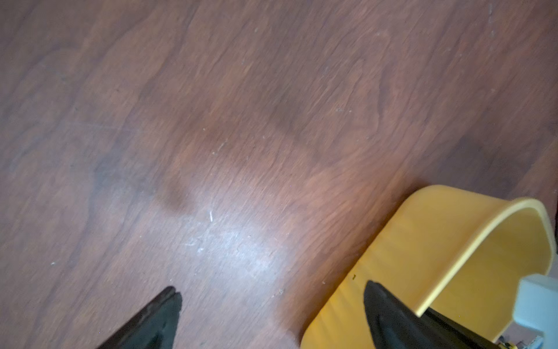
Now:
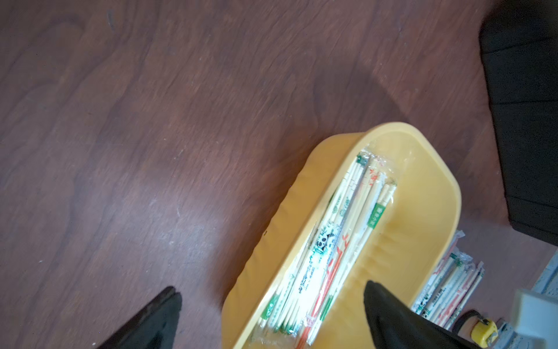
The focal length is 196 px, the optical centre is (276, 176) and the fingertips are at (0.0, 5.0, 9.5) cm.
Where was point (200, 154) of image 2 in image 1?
[243, 150]
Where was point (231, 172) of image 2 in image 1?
[275, 174]
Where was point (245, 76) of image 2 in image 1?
[305, 58]
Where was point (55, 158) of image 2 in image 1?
[74, 143]
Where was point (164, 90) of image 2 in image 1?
[209, 67]
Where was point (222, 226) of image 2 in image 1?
[257, 234]
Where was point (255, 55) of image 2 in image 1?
[321, 32]
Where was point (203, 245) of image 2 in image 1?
[234, 254]
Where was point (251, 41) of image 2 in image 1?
[318, 13]
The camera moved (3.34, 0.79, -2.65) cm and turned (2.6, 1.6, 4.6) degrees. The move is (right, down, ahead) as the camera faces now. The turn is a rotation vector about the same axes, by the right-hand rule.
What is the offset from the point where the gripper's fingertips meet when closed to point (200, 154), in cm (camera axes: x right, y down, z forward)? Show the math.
Match in image 1: (243, 150)
Lens distortion: small
Corrected for the turn = (243, 150) rotated by (-2.6, -1.6, -4.6) degrees = (236, 162)
Parallax in x = 236 - 200 = 36 px
Pixels from centre = 236 - 276 = -40 px
Depth = (focal length * move right - pixels from centre * move ahead) / parallax = (196 * 3.34 - (-40) * (-2.65)) / 36 = (654.64 - 106) / 36 = 548.64 / 36 = 15.2 cm
Right of the camera: about -5.9 cm
Down from the camera: about -1.5 cm
From the fingertips = (right, down, depth) - fingertips = (-5.9, -1.5, 15.2) - (0.0, 5.0, 9.5) = (-5.9, -6.5, 5.7) cm
Is that point where the fingertips would close? no
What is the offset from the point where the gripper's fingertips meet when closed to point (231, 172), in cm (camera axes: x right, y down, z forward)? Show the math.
Match in image 1: (275, 174)
Lens distortion: small
Corrected for the turn = (275, 174) rotated by (-2.6, -1.6, -4.6) degrees = (270, 183)
Parallax in x = 270 - 231 = 39 px
Pixels from centre = 270 - 276 = -6 px
Depth = (focal length * move right - pixels from centre * move ahead) / parallax = (196 * 3.34 - (-6) * (-2.65)) / 39 = (654.64 - 15.9) / 39 = 638.74 / 39 = 16.4 cm
Right of the camera = (x - centre x) * depth / focal length = (231 - 276) * 16.4 / 196 = -3.8 cm
Down from the camera = (y - centre y) * depth / focal length = (172 - 176) * 16.4 / 196 = -0.3 cm
From the fingertips = (right, down, depth) - fingertips = (-3.8, -0.3, 16.4) - (0.0, 5.0, 9.5) = (-3.8, -5.3, 6.9) cm
Is that point where the fingertips would close? no
